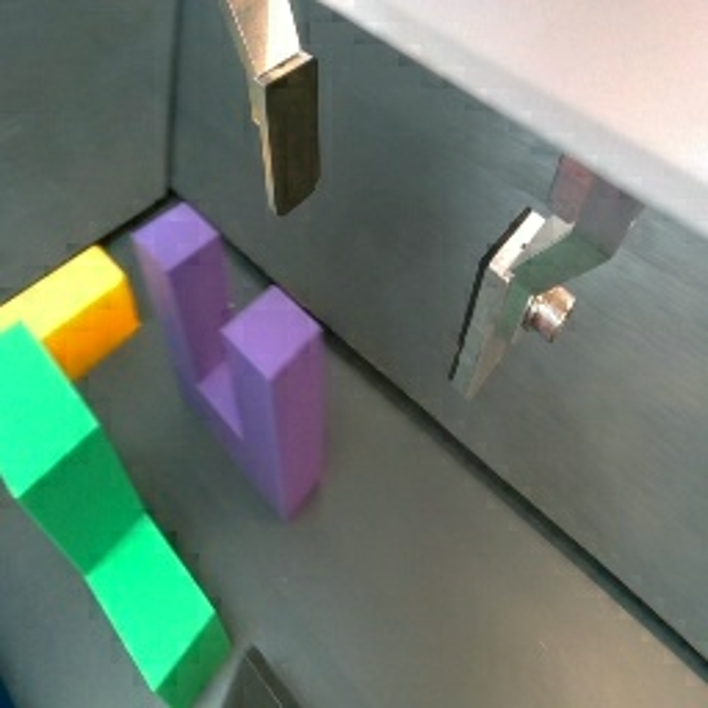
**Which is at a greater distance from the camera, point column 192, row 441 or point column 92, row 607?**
point column 192, row 441

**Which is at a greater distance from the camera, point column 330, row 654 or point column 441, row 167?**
point column 441, row 167

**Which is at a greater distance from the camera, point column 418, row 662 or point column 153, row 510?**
point column 153, row 510

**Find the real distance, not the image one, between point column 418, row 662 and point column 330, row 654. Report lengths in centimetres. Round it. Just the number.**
4

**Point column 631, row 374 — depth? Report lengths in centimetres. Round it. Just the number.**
23

